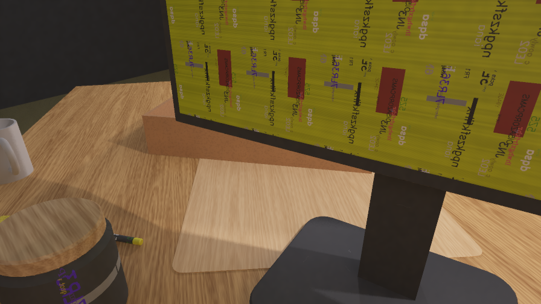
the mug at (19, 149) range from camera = 511 millimeters
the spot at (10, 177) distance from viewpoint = 507 millimeters
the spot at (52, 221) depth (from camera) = 265 millimeters
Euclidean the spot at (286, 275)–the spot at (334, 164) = 254 millimeters
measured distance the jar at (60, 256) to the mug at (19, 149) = 377 millimeters
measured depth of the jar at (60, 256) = 235 millimeters
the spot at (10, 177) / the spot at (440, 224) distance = 635 millimeters
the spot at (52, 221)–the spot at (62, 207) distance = 19 millimeters
